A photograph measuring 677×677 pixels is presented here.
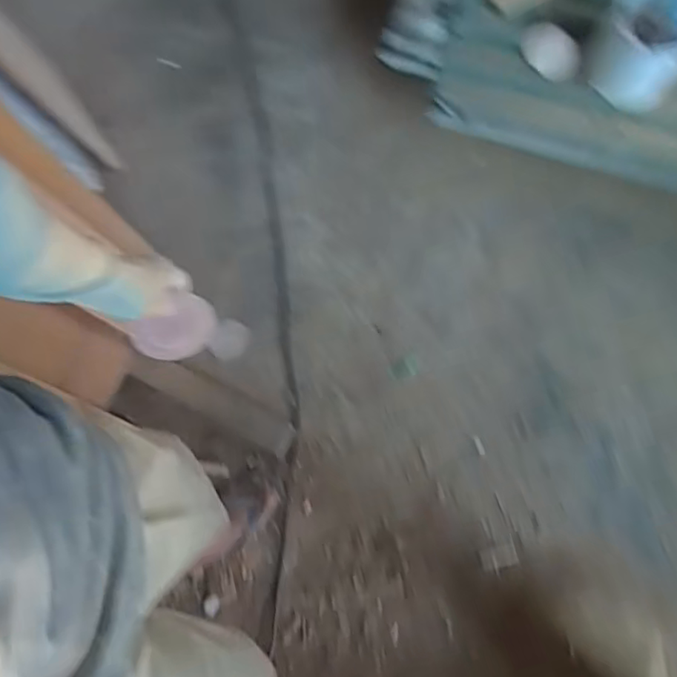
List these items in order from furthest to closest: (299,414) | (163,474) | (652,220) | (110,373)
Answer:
1. (652,220)
2. (299,414)
3. (110,373)
4. (163,474)

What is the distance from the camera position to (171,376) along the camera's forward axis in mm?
1350

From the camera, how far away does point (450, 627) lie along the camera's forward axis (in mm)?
1191

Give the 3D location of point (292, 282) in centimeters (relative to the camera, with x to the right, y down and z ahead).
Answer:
(-11.3, -13.9, 147.0)

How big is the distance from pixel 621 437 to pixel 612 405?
3.44 inches

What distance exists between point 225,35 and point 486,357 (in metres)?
1.162

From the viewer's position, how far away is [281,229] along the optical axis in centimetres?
147.9

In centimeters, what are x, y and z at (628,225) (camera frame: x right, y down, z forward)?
(74.7, -29.2, 150.8)

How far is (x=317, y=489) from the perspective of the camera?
4.238 feet

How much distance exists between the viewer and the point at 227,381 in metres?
1.354

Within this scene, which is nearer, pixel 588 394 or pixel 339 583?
pixel 339 583

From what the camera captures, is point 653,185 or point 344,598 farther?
point 653,185

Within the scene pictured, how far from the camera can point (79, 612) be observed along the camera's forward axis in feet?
1.449

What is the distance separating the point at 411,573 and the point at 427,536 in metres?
0.081

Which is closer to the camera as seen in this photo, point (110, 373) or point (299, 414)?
point (110, 373)

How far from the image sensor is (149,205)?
1.443m

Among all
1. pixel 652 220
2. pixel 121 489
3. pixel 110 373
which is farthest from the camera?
pixel 652 220

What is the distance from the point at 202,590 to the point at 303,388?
18.32 inches

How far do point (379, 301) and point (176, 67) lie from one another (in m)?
0.879

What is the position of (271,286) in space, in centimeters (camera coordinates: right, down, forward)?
(-16.3, -12.8, 146.6)

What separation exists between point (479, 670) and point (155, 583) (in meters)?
0.816

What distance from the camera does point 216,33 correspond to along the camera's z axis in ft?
5.533

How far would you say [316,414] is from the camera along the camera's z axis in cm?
135.4
